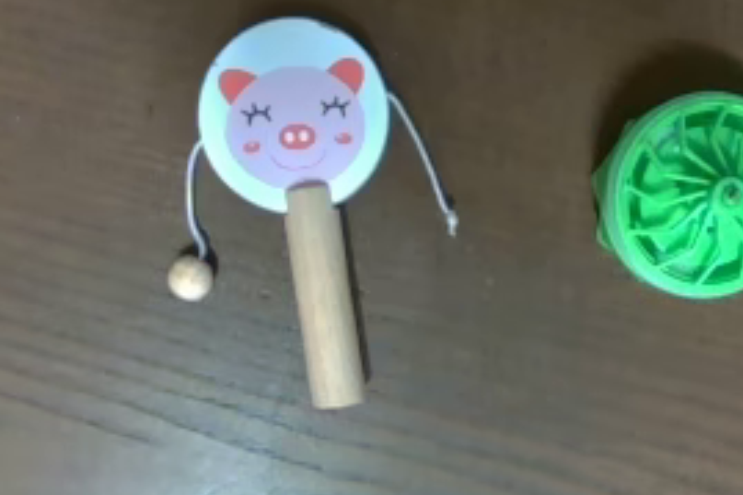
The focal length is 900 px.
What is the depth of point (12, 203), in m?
0.245
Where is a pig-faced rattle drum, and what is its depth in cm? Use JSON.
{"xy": [294, 100], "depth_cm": 23.3}
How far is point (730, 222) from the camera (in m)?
0.226
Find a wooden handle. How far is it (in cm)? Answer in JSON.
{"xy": [310, 217], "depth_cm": 23.5}
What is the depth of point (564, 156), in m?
0.248
